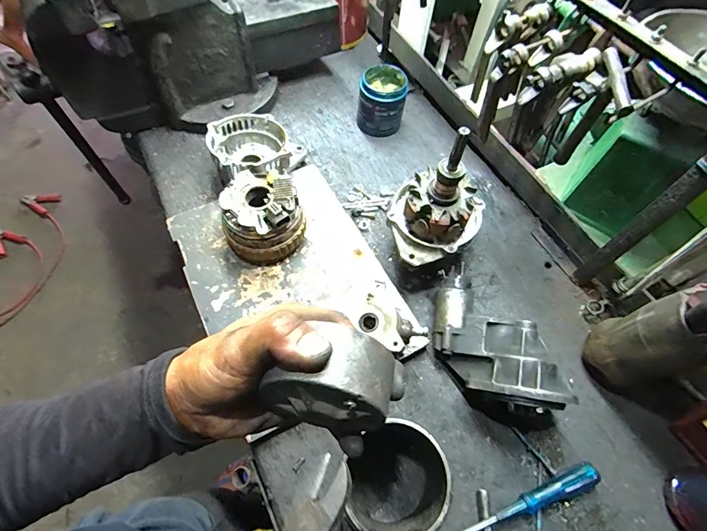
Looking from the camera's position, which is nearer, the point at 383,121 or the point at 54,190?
the point at 383,121

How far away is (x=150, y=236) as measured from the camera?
1.609 meters

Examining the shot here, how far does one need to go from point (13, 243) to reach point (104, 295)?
18.50 inches

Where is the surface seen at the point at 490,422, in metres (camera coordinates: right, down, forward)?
(0.187, 0.213, 0.510)

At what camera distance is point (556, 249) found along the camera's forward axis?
25.24 inches

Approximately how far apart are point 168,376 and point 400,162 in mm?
612

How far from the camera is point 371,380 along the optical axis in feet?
0.684

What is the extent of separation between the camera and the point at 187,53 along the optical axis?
2.145 ft

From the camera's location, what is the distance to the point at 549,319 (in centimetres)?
58.1

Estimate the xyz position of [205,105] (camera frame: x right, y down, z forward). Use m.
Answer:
(-0.293, -0.315, 0.738)

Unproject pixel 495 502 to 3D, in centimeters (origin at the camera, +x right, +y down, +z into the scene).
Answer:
(17.3, 28.9, 45.7)

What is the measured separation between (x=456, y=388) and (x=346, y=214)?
330 millimetres

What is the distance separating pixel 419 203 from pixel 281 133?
0.326 meters

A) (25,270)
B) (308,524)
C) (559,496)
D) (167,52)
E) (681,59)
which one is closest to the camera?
(308,524)

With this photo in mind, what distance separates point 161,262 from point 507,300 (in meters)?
1.465

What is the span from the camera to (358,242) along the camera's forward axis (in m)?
0.613

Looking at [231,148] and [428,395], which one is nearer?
[428,395]

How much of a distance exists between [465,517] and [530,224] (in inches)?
18.69

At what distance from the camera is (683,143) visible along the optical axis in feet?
1.763

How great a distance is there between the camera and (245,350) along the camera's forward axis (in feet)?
0.679

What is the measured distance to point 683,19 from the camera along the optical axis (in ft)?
1.839

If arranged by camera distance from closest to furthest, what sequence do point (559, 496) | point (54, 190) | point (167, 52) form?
point (559, 496), point (167, 52), point (54, 190)

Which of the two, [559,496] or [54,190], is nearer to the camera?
[559,496]
